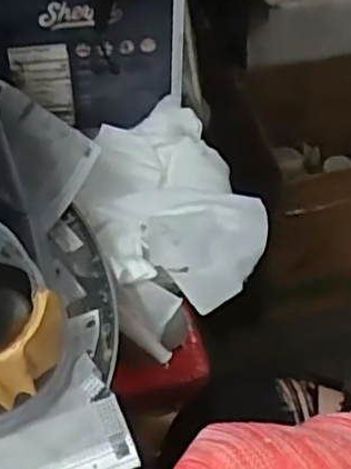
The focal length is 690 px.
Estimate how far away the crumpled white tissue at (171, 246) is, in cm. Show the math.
Edges: (101, 126), (233, 298)
Real size ~ 16.8 cm
Apparent size = sqrt((233 - 101)**2 + (298 - 126)**2) = 217 px
Depth = focal length * real size / apparent size = 690 * 16.8 / 217 = 53.4 cm
